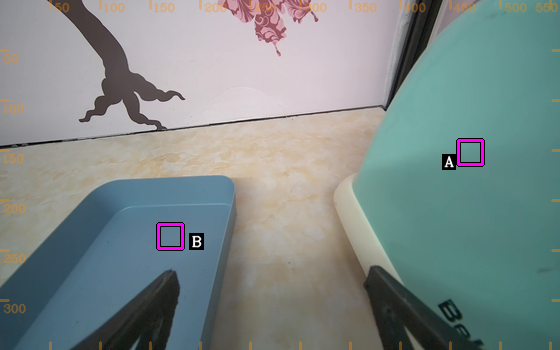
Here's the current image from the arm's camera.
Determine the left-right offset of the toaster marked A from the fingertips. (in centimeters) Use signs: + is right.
9.2
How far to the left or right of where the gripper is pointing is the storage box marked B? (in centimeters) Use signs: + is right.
-12.5
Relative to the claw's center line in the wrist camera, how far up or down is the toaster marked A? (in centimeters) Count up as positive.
5.3
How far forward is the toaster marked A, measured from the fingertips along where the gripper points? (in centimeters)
2.4
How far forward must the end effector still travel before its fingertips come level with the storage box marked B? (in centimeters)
11.3
